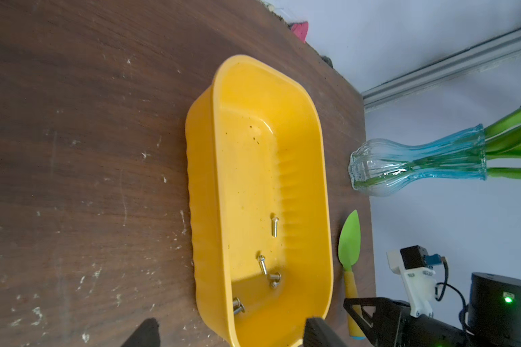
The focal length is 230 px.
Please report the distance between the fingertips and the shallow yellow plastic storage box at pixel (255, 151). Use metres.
The straight-line distance between the gripper tips and the shallow yellow plastic storage box at pixel (255, 151) is 0.226 m.

